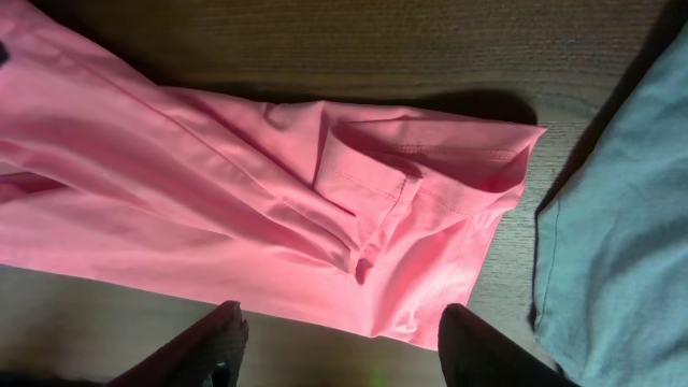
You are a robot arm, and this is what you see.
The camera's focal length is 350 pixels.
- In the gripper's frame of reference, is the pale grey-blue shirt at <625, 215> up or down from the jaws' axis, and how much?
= 2.6 centimeters down.
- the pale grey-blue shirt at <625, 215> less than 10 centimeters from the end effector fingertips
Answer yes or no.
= No.
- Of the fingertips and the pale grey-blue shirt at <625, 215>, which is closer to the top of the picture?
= The pale grey-blue shirt at <625, 215>.
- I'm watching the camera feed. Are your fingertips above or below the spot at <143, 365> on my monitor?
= Above.
